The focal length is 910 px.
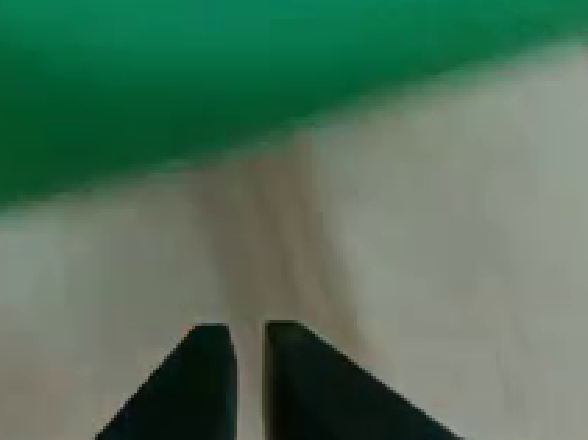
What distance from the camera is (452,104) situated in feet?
0.458

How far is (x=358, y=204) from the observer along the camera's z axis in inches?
5.43

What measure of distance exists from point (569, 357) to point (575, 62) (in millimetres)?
44

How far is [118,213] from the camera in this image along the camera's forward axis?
0.133 m

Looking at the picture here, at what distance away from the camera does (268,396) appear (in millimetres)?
100

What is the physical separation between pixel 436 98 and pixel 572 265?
0.033 m

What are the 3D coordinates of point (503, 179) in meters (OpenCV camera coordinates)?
(0.031, -0.006, 0.141)

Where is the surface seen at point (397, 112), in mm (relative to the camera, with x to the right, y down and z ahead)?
(15, -16, 139)

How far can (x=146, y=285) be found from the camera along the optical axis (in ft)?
0.439

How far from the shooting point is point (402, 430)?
79 mm

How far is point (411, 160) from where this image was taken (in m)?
0.139

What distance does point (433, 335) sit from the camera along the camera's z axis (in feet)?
0.461

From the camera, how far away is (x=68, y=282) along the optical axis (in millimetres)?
132

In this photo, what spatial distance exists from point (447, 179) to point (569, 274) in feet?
0.077

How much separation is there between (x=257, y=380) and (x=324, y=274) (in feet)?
0.061

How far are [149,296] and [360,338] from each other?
0.106 ft

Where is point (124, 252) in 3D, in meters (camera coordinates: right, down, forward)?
(-0.025, 0.005, 0.133)

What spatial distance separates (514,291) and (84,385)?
0.066 meters
